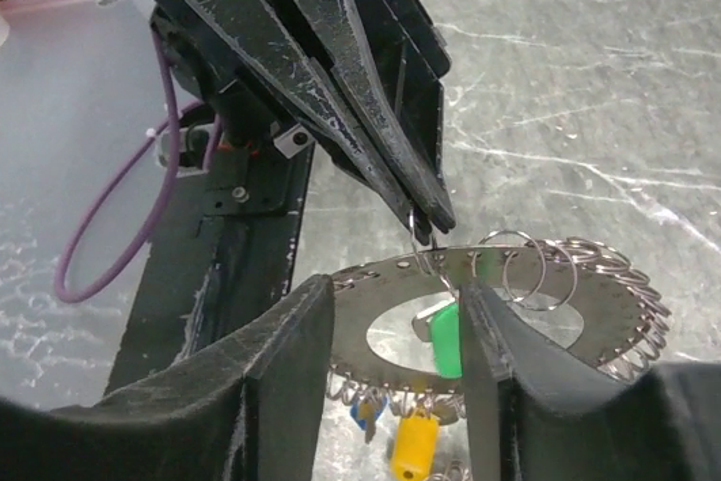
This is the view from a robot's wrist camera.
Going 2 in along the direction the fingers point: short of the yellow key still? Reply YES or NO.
NO
